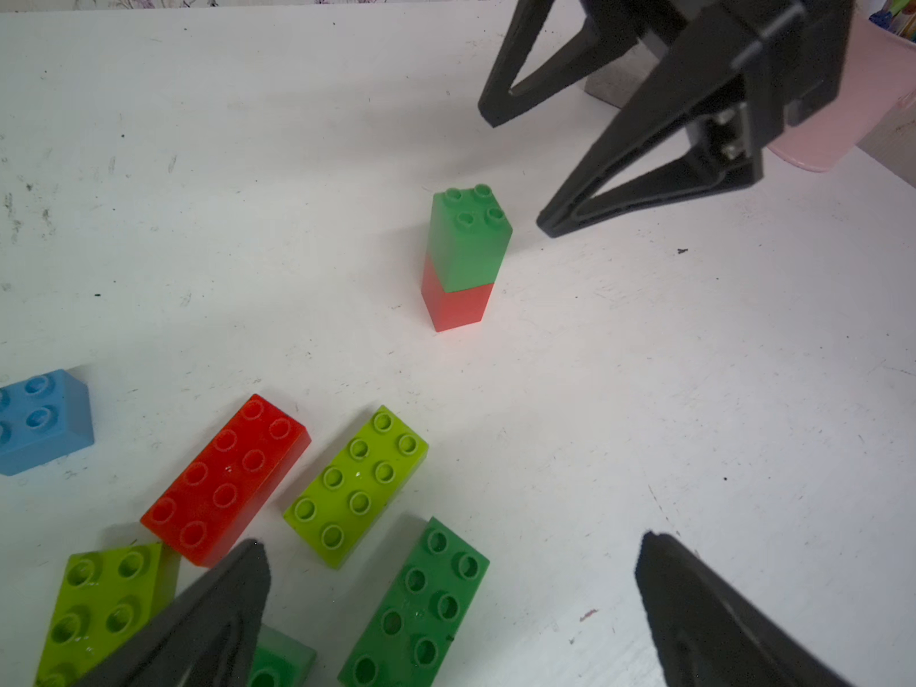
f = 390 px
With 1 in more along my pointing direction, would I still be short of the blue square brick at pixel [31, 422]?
Yes.
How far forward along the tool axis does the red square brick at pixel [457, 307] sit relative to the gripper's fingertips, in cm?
15.1 cm.
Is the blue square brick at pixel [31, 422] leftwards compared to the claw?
Yes.
